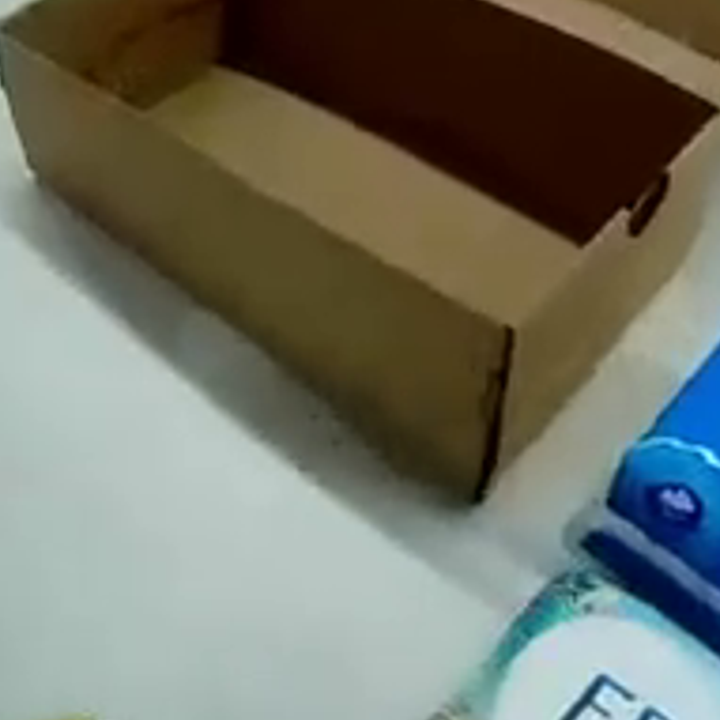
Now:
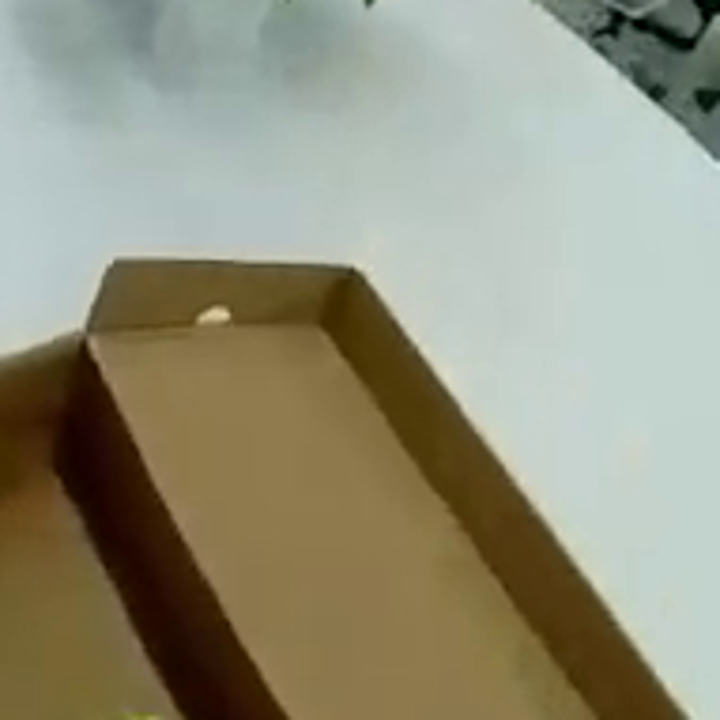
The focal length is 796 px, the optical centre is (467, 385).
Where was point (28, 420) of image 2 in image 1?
[200, 3]
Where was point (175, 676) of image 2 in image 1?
[400, 137]
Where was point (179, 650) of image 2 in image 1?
[399, 109]
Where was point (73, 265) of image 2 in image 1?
out of view
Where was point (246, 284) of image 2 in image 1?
out of view
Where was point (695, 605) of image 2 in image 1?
out of view
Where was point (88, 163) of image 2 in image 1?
out of view
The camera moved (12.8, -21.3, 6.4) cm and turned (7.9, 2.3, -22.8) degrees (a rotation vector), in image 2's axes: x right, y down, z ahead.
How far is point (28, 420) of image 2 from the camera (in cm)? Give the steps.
Match in image 1: (200, 3)
Lens distortion: too large to triangulate
Depth ≈ 34.3 cm
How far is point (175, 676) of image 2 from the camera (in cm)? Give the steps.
Match in image 1: (400, 137)
Lens distortion: too large to triangulate
Depth ≈ 33.3 cm
